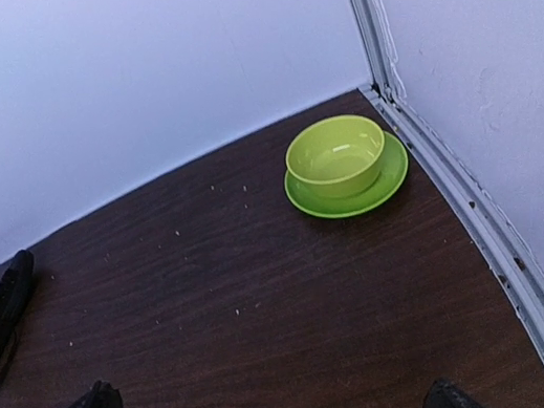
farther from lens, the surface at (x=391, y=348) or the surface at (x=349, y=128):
surface at (x=349, y=128)
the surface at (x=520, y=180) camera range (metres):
0.286
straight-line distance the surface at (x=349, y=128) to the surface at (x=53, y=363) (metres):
0.511
